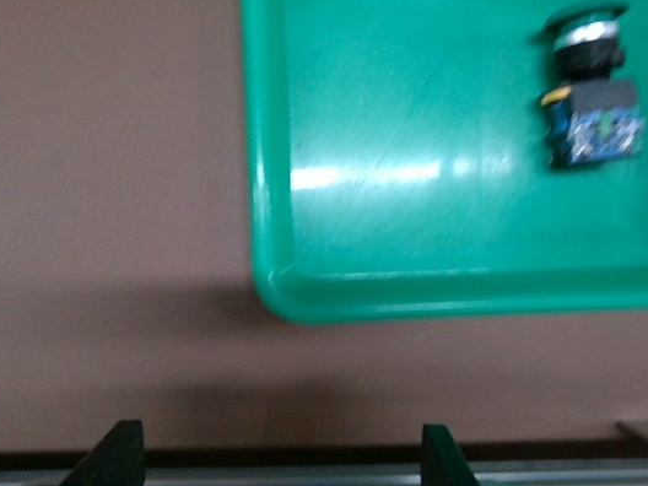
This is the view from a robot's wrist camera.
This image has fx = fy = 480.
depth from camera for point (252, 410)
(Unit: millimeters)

268

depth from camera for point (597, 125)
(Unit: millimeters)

241

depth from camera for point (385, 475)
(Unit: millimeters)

217

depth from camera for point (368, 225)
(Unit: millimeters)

267

